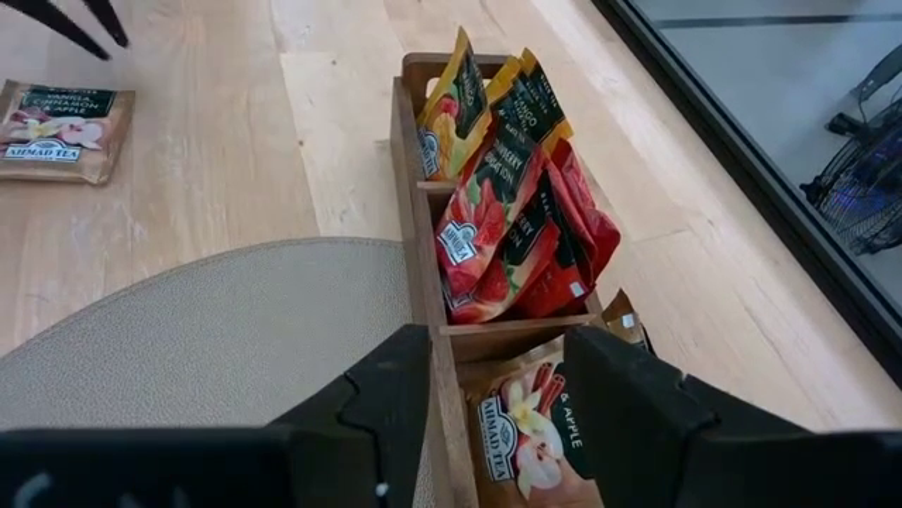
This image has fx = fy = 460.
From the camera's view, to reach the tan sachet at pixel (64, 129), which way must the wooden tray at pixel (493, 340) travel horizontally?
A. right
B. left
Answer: B
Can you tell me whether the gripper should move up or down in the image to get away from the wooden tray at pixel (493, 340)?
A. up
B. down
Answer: A
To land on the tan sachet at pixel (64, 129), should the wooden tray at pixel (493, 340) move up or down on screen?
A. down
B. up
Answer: B
